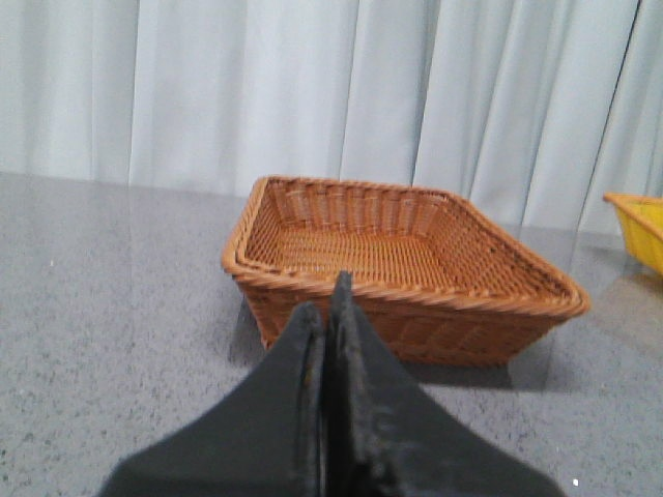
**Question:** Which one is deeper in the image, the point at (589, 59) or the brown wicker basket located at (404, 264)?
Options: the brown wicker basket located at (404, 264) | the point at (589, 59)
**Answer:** the point at (589, 59)

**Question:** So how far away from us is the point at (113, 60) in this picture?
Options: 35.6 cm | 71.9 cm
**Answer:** 71.9 cm

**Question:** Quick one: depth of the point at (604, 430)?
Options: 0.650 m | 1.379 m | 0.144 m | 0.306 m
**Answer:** 0.306 m

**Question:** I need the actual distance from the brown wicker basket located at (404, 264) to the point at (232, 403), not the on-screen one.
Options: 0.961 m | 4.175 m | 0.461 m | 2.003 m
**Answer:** 0.461 m

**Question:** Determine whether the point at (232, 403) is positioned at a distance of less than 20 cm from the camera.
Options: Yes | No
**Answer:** Yes

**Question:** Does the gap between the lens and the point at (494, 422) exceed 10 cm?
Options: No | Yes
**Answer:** Yes

